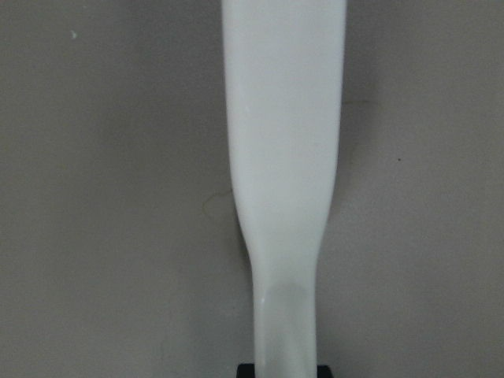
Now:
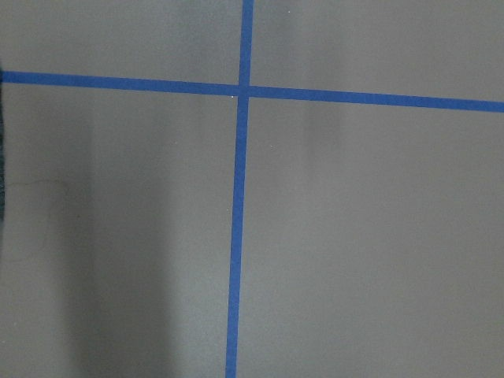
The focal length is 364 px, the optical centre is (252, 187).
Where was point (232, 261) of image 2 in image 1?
out of view
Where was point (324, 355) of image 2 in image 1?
out of view
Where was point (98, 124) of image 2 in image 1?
out of view
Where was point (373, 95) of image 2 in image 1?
out of view
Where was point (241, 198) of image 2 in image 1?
out of view
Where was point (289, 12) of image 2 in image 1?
out of view
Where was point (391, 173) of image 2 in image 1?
out of view
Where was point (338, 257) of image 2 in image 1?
out of view
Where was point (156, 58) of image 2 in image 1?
out of view
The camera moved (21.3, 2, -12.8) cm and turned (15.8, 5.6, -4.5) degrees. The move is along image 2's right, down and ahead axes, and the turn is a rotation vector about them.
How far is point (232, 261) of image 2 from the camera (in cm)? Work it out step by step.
In image 1: out of view, so can't triangulate
Depth by eye ≈ 33.6 cm
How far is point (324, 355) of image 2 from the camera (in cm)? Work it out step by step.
In image 1: out of view, so can't triangulate
Depth by eye ≈ 34.7 cm
